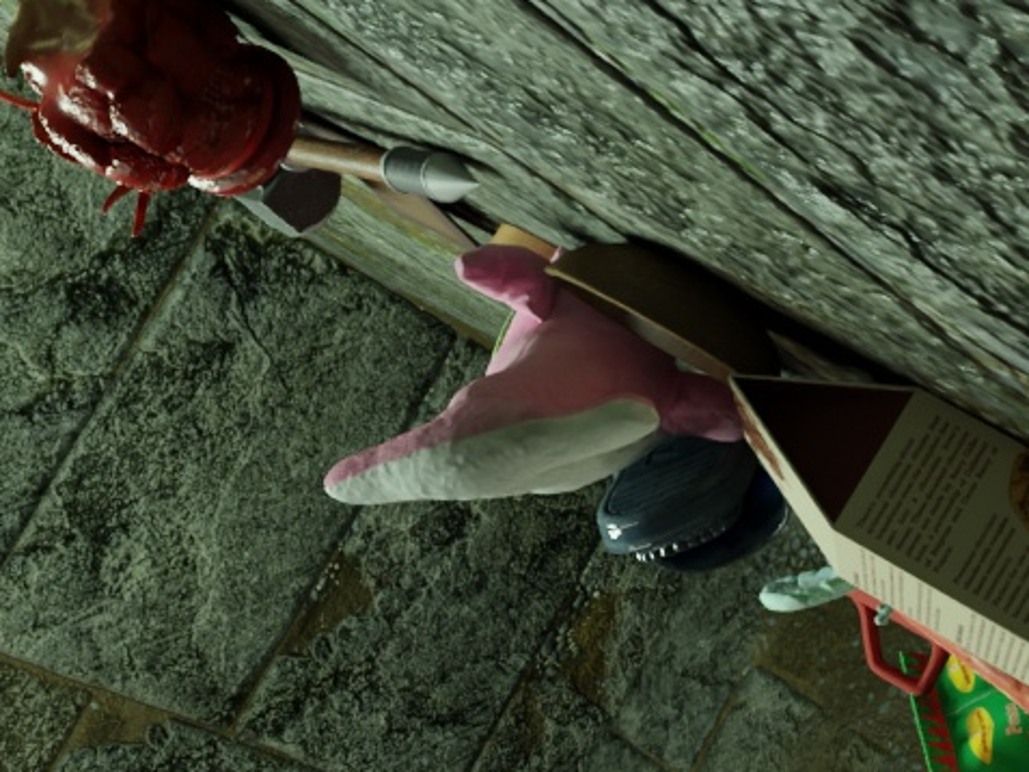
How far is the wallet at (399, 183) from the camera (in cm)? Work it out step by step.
Edges: (288, 156), (478, 239)
True span ≈ 11.8 cm
Span in pixels = sqrt((478 - 288)^2 + (239 - 156)^2) = 207 px
Focal length ≈ 1980 px
Distance = focal length * true span / span in pixels = 1980 * 11.8 / 207 = 112.9 cm
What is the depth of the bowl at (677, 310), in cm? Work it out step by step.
Edges: (580, 246), (780, 372)
True span ≈ 10.4 cm
Span in pixels = sqrt((780 - 580)^2 + (372 - 246)^2) = 236 px
Distance = focal length * true span / span in pixels = 1980 * 10.4 / 236 = 87.3 cm
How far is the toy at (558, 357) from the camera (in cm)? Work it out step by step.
Edges: (324, 486), (739, 420)
True span ≈ 20.3 cm
Span in pixels = sqrt((739 - 324)^2 + (486 - 420)^2) = 420 px
Distance = focal length * true span / span in pixels = 1980 * 20.3 / 420 = 95.7 cm
